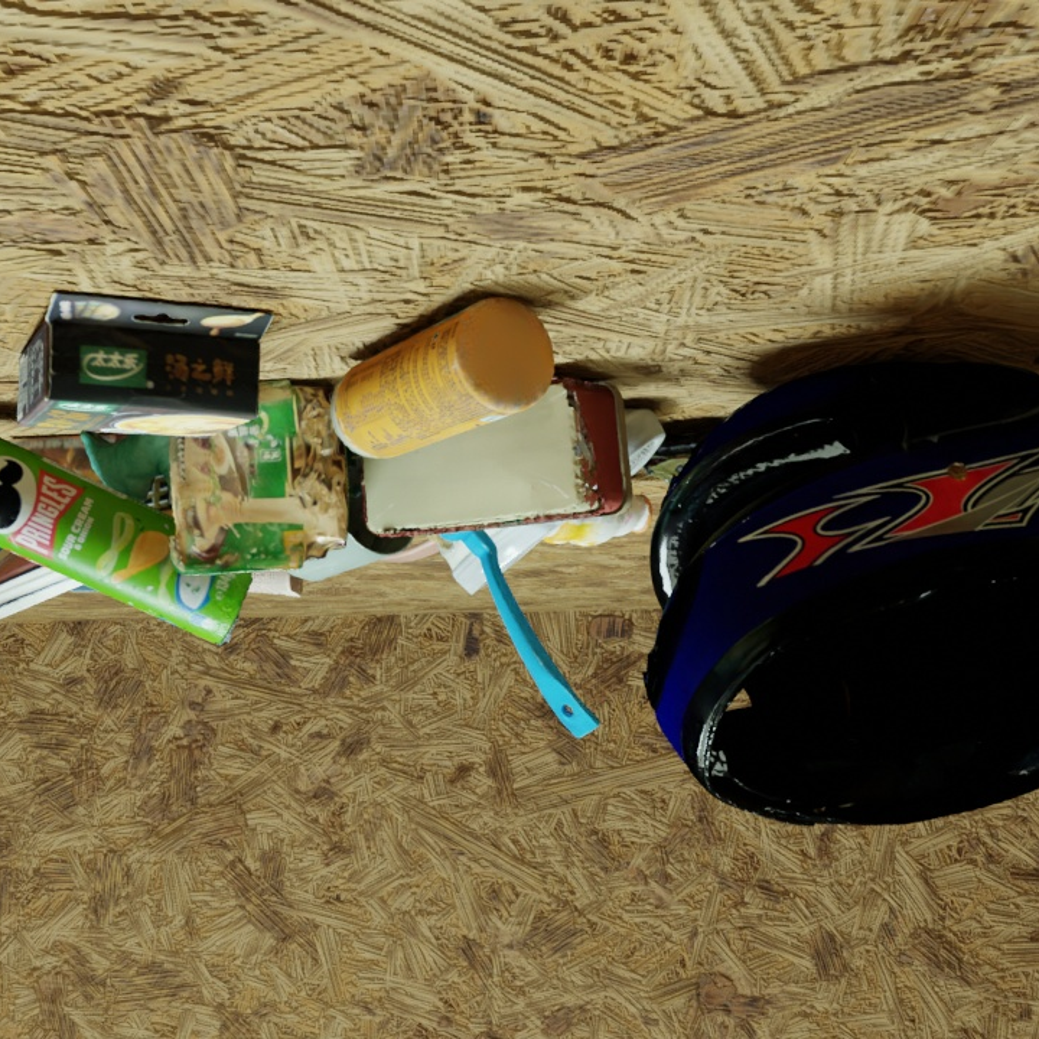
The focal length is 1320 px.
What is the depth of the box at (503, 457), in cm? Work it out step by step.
Opposite edges: (362, 471), (626, 443)
Actual size parallel to the image plane ≈ 16.8 cm
Apparent size = √((626 - 362)² + (471 - 443)²) = 265 px
Depth = focal length · actual size / apparent size = 1320 · 16.8 / 265 = 83.7 cm
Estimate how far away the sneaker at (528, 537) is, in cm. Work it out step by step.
Opposite edges: (454, 578), (664, 435)
Actual size parallel to the image plane ≈ 18.7 cm
Apparent size = √((664 - 454)² + (578 - 435)²) = 254 px
Depth = focal length · actual size / apparent size = 1320 · 18.7 / 254 = 97.2 cm
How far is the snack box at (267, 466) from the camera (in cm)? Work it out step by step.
Opposite edges: (265, 382), (264, 570)
Actual size parallel to the image plane ≈ 12.3 cm
Apparent size = √((265 - 264)² + (570 - 382)²) = 188 px
Depth = focal length · actual size / apparent size = 1320 · 12.3 / 188 = 86.4 cm
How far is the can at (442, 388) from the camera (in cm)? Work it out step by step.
Opposite edges: (338, 437), (548, 332)
Actual size parallel to the image plane ≈ 12.5 cm
Apparent size = √((548 - 338)² + (437 - 332)²) = 235 px
Depth = focal length · actual size / apparent size = 1320 · 12.5 / 235 = 70.2 cm
